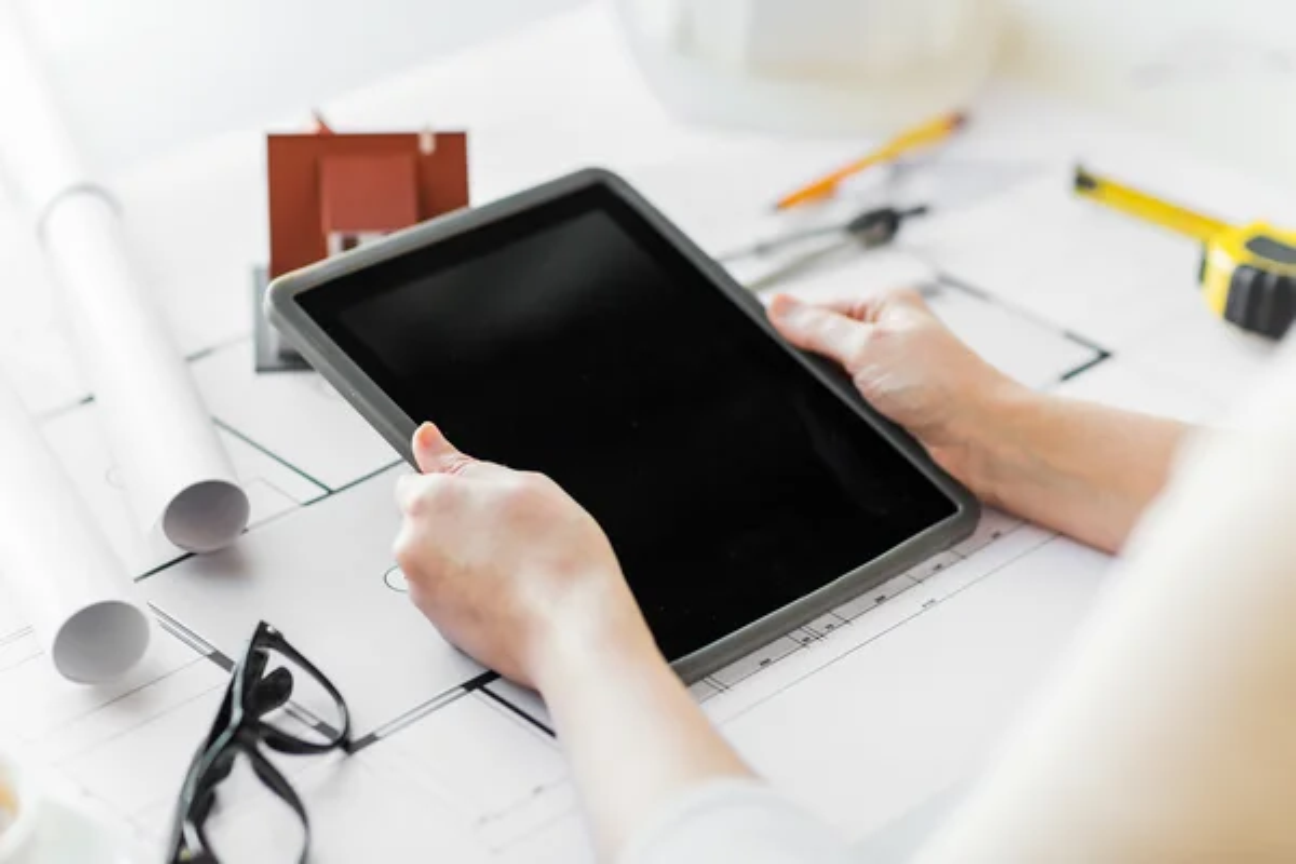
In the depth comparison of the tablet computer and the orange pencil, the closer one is the tablet computer.
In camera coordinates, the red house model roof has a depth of 1242 mm.
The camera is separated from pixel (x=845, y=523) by 1119 mm.
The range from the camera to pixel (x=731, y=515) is 1110 mm.
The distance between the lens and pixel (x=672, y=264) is 1190 mm.
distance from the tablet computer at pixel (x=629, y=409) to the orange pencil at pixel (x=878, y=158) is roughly 329 mm
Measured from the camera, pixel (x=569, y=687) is 1004 mm away.
